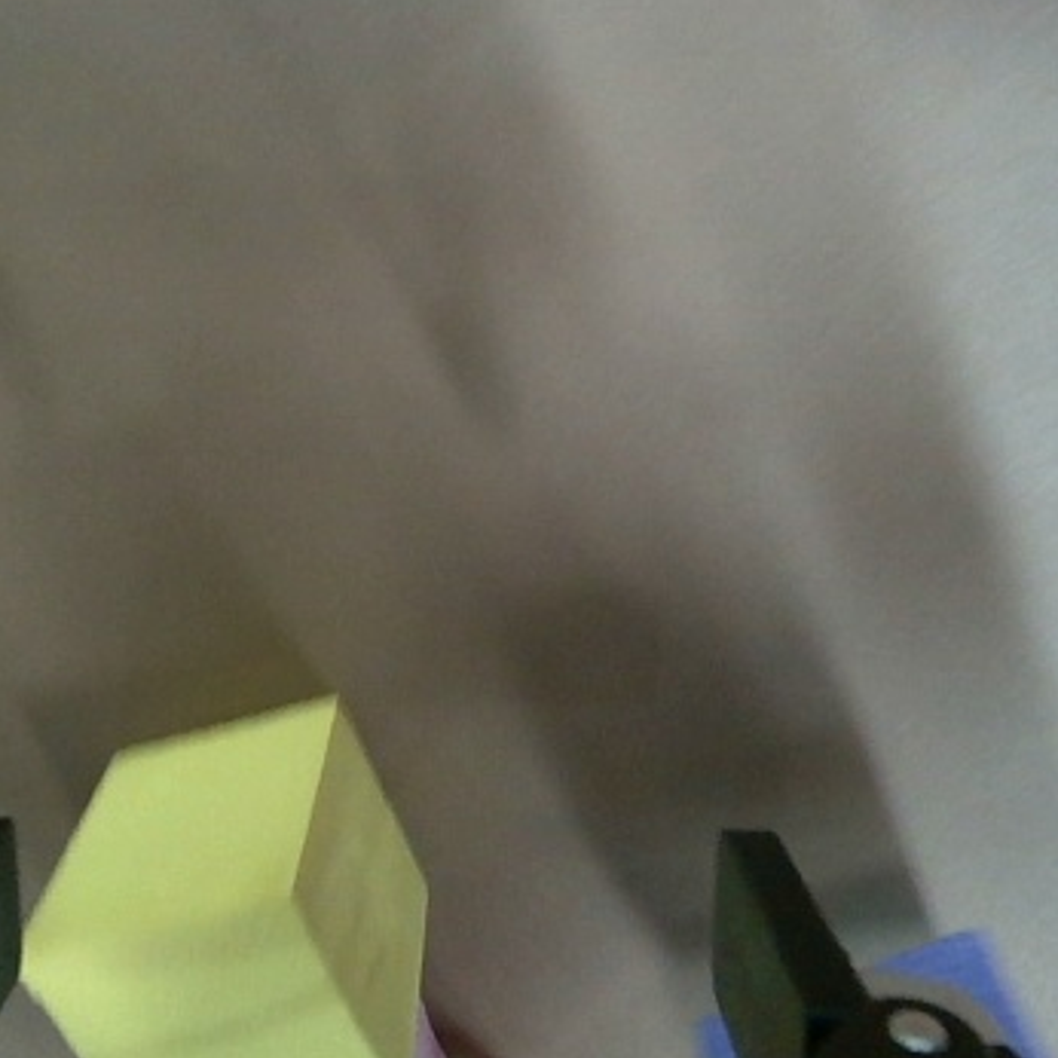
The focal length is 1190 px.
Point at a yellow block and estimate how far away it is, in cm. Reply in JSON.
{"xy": [227, 931], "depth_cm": 21.7}
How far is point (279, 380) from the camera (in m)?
0.241
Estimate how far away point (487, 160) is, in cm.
21.8
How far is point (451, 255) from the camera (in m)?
0.226
